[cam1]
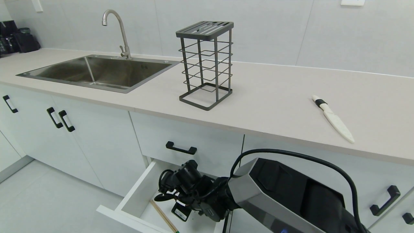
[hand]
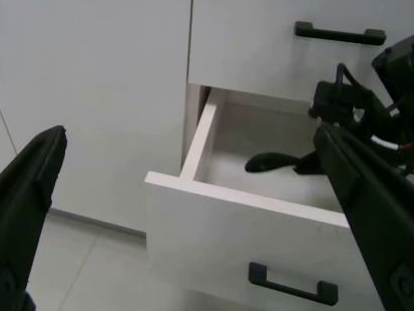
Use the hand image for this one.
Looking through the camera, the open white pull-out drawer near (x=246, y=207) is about 0.358 meters away.
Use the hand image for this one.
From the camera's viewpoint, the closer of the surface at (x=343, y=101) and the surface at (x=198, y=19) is the surface at (x=343, y=101).
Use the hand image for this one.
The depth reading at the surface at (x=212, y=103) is 0.536 meters.
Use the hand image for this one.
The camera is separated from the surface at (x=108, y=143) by 0.612 meters.
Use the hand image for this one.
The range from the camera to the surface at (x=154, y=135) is 0.584 meters.
